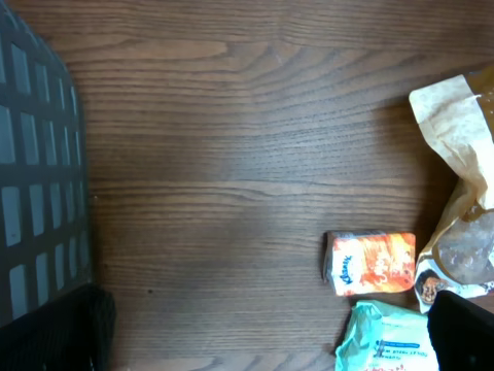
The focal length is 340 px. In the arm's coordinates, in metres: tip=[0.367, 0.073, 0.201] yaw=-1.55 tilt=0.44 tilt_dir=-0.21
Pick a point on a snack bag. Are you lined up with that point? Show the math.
Snack bag: at (492, 113)
Where the gripper would land: (242, 217)
Error right in the image ≈ 0.183 m
Error up in the image ≈ 0.085 m
Image right, in the arm's axes = (cos(yaw), sin(yaw)) = (cos(-1.55), sin(-1.55)) = (0.021, -1.000)
Image up, in the arm's axes = (-sin(yaw), cos(yaw)) = (1.000, 0.021)
Move = error right × image right + error up × image up = 0.183 × (0.021, -1.000) + 0.085 × (1.000, 0.021) = (0.089, -0.181) m
New position = tip + move = (0.367, 0.073) + (0.089, -0.181) = (0.456, -0.108) m
Length of the move = √(0.089² + (-0.181)²) = 0.202 m
Lined up (within 0.02 m)? 0.202 ≥ 0.02, so no
